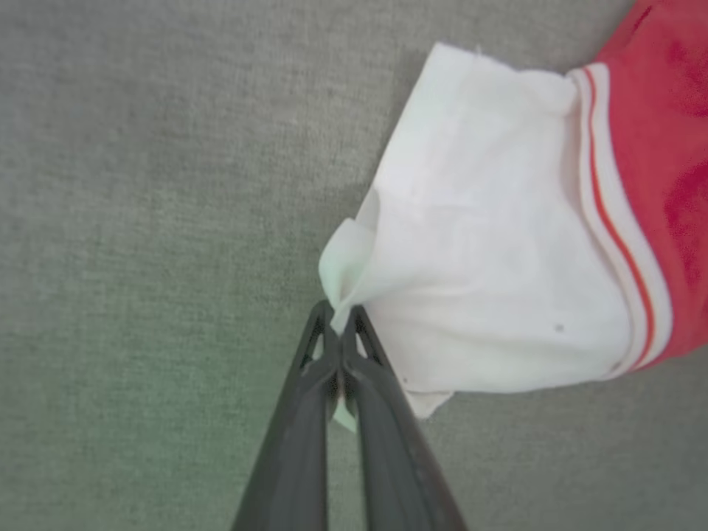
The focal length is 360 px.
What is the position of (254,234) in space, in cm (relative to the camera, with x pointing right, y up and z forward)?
(-3.1, 1.0, 11.1)

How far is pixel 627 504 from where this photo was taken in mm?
168

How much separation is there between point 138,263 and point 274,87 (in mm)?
68

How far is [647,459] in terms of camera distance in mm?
166

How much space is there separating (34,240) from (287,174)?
0.07m

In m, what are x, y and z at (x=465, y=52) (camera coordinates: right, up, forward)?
(0.036, 0.069, 0.116)

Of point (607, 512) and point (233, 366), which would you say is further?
point (607, 512)

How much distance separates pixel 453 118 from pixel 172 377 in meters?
0.12

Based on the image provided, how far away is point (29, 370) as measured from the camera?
3.98 inches

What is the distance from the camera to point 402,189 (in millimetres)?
118

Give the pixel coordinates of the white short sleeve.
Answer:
[482,243]

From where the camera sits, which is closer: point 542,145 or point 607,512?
point 542,145

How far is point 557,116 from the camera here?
0.415 feet

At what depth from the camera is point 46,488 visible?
0.11 metres

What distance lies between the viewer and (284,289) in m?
0.12

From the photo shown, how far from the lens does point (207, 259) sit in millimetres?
109

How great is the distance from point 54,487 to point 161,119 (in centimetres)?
11.9

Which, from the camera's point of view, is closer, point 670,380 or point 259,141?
point 259,141
